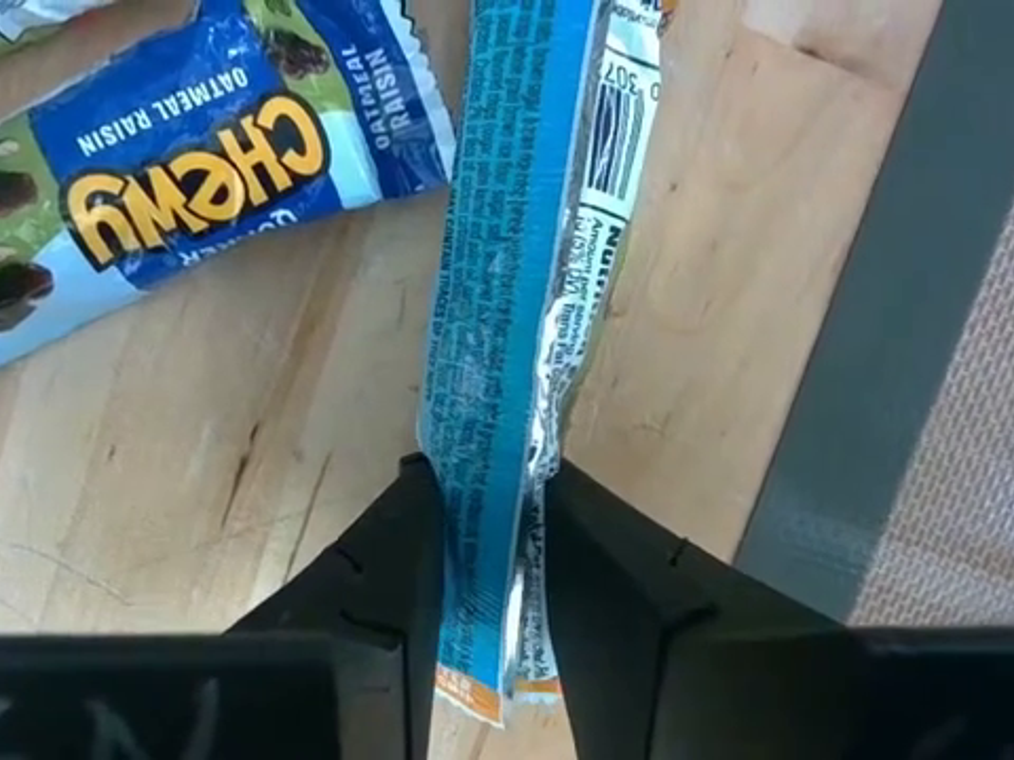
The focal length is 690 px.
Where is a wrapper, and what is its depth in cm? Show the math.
Pixel: (258, 123)
Edges: (29, 110), (115, 308)
Size in the image = sqrt((115 - 29)**2 + (308 - 110)**2) = 216 px
Physical size ~ 2.6 cm
Distance from the camera = focal length * physical size / size in the image = 690 * 2.6 / 216 = 8.3 cm
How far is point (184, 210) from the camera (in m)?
0.09
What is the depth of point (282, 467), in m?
0.11
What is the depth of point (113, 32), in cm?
10.1
